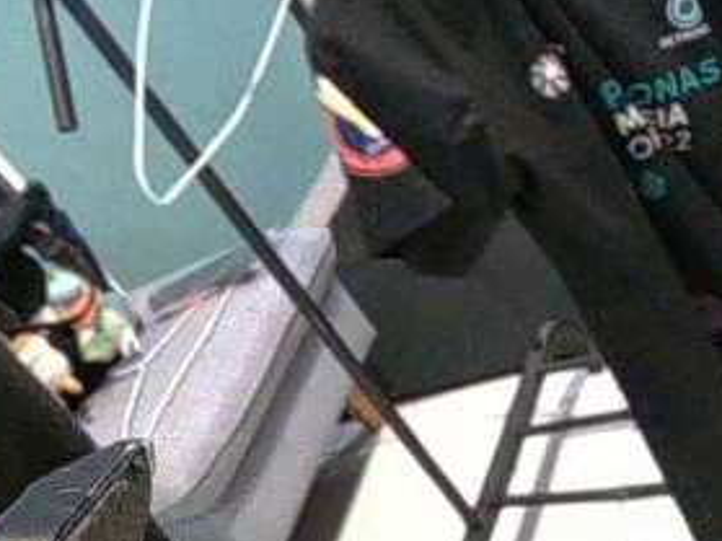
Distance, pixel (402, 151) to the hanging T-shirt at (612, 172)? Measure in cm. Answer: 16cm
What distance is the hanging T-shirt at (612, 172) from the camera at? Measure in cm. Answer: 78cm
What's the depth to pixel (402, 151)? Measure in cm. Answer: 75cm
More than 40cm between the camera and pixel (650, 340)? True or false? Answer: True
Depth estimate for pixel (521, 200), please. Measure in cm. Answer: 80cm
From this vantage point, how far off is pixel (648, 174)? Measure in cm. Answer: 80cm
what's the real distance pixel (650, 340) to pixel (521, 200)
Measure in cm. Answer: 15cm
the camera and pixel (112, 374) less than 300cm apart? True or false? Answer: True
